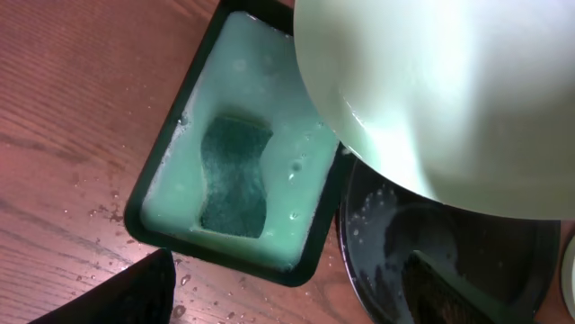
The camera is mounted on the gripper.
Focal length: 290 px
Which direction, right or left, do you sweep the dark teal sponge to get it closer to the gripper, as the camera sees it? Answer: right
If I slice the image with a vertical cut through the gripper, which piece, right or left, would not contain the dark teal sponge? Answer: right
